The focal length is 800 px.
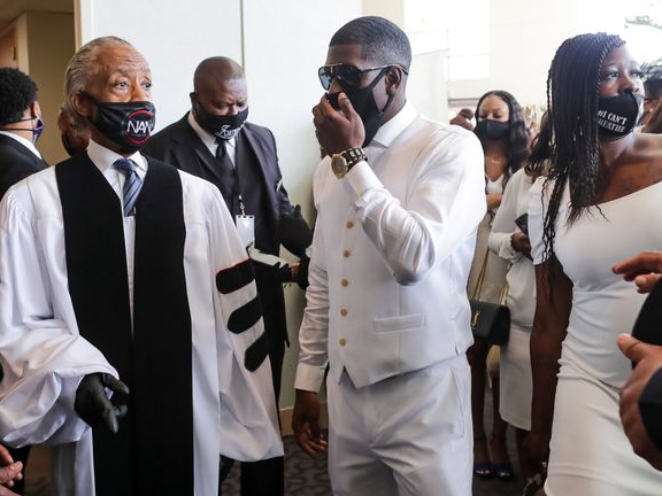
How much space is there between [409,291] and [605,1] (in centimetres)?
528

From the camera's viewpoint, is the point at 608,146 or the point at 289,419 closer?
the point at 608,146

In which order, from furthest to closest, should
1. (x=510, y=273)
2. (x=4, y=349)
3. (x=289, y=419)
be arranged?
(x=289, y=419)
(x=510, y=273)
(x=4, y=349)

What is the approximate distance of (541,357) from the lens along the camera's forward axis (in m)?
2.34

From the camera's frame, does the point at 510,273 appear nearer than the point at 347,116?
No

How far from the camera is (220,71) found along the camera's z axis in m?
3.47

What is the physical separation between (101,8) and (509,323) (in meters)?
2.46

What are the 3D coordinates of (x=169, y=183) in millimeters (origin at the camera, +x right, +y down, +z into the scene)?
(-452, -182, 2235)

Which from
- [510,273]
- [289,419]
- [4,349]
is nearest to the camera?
[4,349]

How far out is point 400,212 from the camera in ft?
6.32

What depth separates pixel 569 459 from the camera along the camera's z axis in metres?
2.00

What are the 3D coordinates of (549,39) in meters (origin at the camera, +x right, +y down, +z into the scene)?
(1.80, -1.72, 6.65)

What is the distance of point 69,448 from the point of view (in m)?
2.10

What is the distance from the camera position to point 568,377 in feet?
6.93

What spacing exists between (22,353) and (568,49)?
164 centimetres

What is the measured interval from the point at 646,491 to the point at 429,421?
0.54 meters

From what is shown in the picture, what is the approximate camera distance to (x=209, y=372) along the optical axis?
2.20 metres

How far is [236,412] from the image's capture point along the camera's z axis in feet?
7.41

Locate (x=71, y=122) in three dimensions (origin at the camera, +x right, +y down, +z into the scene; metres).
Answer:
(-0.74, -0.36, 2.27)

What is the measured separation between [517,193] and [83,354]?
231cm

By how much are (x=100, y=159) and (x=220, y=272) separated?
17.9 inches

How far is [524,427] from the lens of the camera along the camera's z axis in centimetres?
353

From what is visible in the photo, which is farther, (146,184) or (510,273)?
(510,273)
